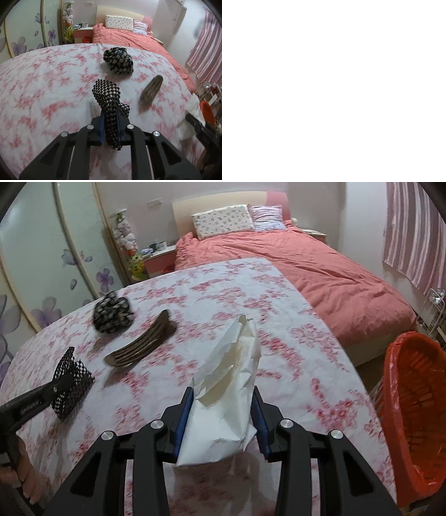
The actual distance between the point at (129, 41) and the nightstand at (81, 32) is close to 1.065 m.
The z-distance from the camera to the floral tablecloth at (41, 83) is 0.156 m.
Along the camera's viewing axis, the nightstand at (81, 32) is 1.429 m out.
The actual distance between the floral tablecloth at (41, 83) and the brown hair clip at (151, 89) is close to 0.266 m.
Of the pair the point at (88, 68) and the point at (78, 35), the one farther out is the point at (78, 35).
With the brown hair clip at (151, 89) set to zero depth, the point at (82, 54) sits at 0.060 m.
Seen from the camera, the point at (108, 42) lies at a depth of 0.959 m.
The range from the camera to the point at (93, 116) is 0.137 m.
